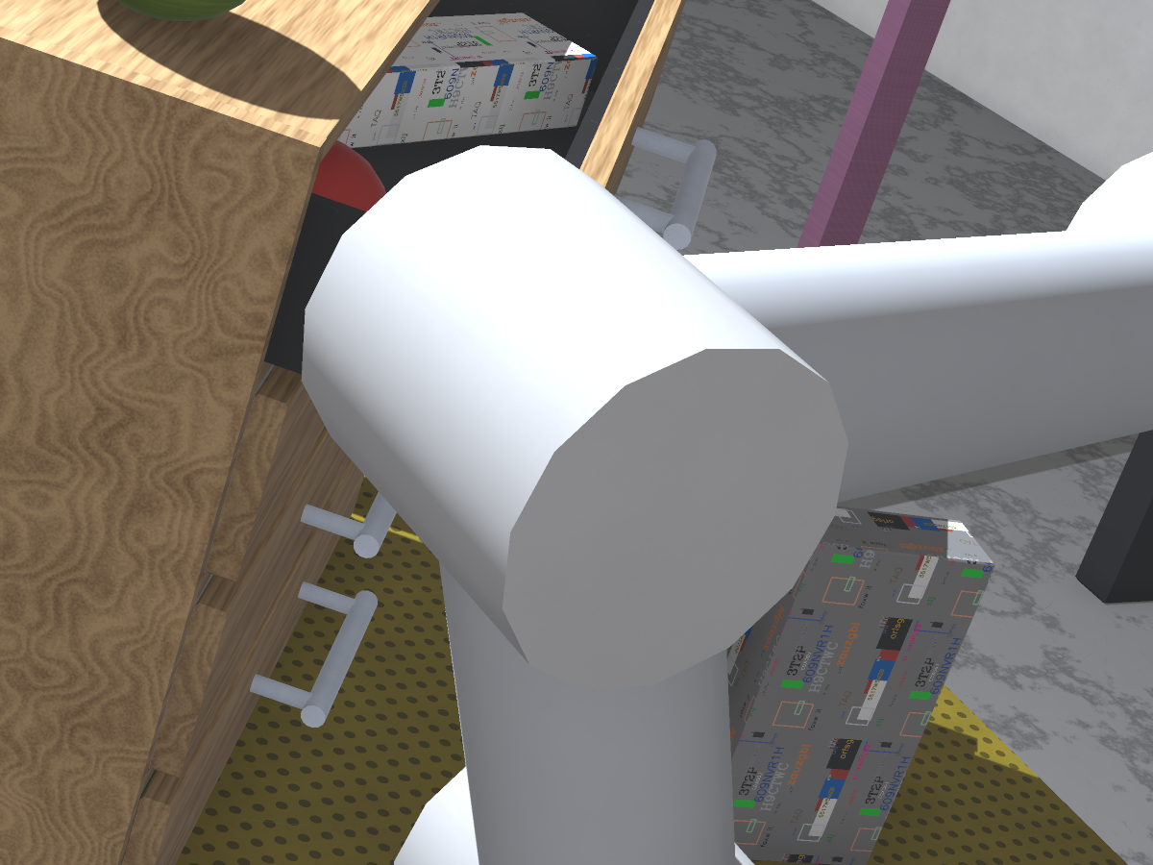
Is pixel x=85, y=260 or is the box at x=846, y=682 the farther one from the camera? Return JSON. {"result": "box at x=846, y=682"}
Is pixel x=1099, y=157 or is pixel x=1116, y=307 the farther one from the camera? Return JSON. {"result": "pixel x=1099, y=157"}
Is pixel x=134, y=693 or is pixel x=973, y=612 the farther one from the camera? Return JSON. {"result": "pixel x=973, y=612"}
Depth estimate for pixel x=119, y=727, please. (in inches) Return JSON. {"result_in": 37.9}
How far is it from pixel x=119, y=727 over to the box at x=846, y=682? (in inches) Return JSON. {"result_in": 14.6}
What depth would a depth sensor at the camera report for pixel x=220, y=734? (in inches) Return JSON. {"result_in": 42.7}
If you stretched a string from pixel x=1116, y=307 straight to pixel x=134, y=693, how long would it be? (in inches) Return JSON. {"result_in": 14.6}
